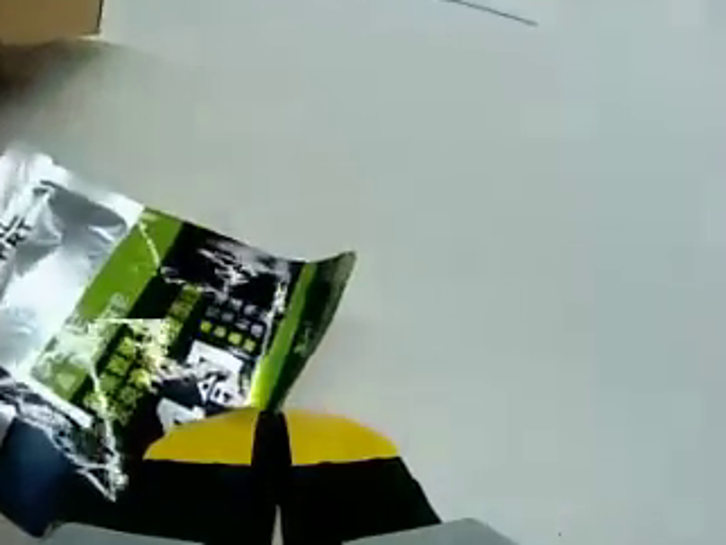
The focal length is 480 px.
Out of the pouch at (111,324) and the spot at pixel (548,197), which is closer in? If something is missing from the image, reply n/a.
the pouch at (111,324)
What's the depth of the spot at pixel (401,319) in this frame?
approximately 15.1 cm
